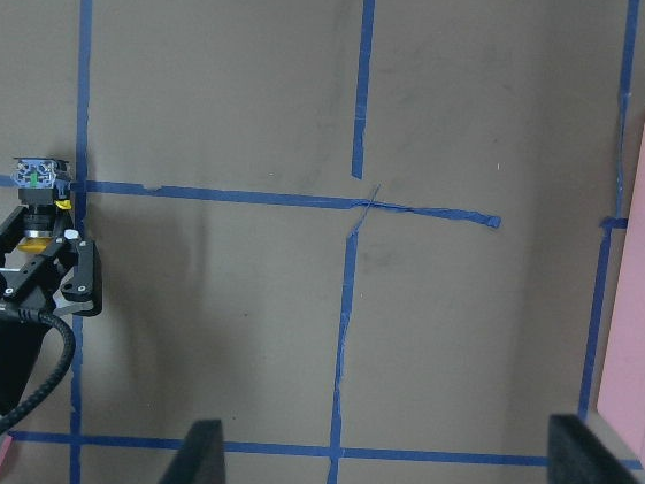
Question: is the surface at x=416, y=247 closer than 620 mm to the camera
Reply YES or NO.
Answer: YES

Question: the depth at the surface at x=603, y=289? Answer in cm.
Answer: 48.9 cm

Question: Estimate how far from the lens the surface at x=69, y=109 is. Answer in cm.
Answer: 47.0 cm

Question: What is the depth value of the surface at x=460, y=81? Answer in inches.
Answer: 18.4 in

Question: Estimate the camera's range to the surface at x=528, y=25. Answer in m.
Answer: 0.460 m

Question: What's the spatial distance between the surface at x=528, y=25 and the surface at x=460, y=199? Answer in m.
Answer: 0.162 m

